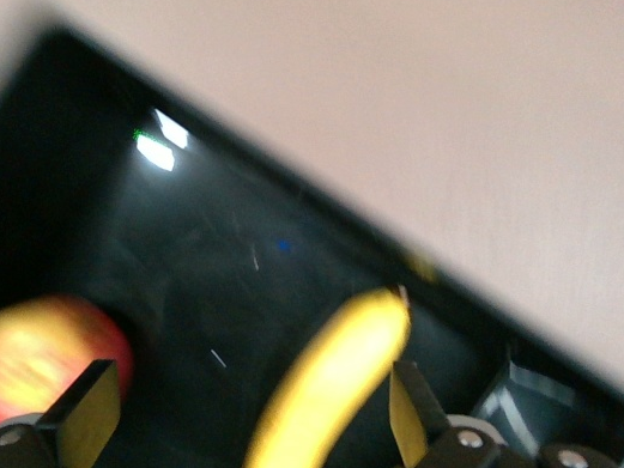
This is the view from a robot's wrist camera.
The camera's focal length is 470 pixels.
The apple near 25,353 is located 13.3 cm from the end effector's fingertips.
With respect to the fingers, the banana is located on the right.
Measured along the approach axis, the fingertips are short of the banana by 5.8 cm.
